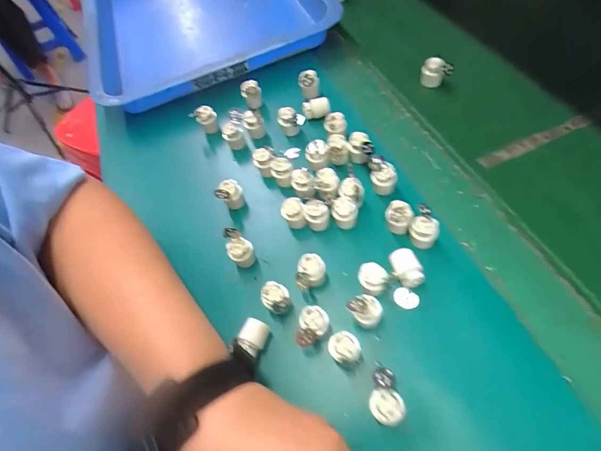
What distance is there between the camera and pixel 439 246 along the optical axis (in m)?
0.306

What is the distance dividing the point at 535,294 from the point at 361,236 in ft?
0.470

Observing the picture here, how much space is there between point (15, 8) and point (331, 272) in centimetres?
226.4

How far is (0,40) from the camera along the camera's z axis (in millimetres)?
1806

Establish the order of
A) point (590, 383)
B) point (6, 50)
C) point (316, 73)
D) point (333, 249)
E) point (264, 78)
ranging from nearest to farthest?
point (590, 383), point (333, 249), point (316, 73), point (264, 78), point (6, 50)

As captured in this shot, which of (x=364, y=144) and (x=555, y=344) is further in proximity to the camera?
(x=364, y=144)

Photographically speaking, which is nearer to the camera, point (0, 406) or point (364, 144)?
point (0, 406)

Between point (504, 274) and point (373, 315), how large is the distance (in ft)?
0.386

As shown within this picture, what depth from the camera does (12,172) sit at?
24.3 cm

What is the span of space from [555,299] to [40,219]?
38.0 centimetres

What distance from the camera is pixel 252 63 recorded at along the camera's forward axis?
18.72 inches

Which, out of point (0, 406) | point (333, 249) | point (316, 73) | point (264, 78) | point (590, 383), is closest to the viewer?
point (0, 406)

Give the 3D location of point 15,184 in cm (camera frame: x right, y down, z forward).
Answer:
(-19.6, -2.8, 24.2)

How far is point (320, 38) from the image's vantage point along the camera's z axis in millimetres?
480

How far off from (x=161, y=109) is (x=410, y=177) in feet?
1.066

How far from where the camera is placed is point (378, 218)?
1.083 ft

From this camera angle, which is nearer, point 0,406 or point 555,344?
point 0,406

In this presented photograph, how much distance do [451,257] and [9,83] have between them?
6.454 feet

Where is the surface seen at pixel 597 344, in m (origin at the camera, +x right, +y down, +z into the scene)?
(0.208, 0.084, 0.248)

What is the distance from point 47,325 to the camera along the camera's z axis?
0.227m

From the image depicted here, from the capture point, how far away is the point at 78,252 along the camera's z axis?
25.6 centimetres

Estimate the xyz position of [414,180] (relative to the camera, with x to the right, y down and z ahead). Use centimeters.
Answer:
(11.2, -4.4, 34.9)

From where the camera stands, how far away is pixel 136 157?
49.4cm
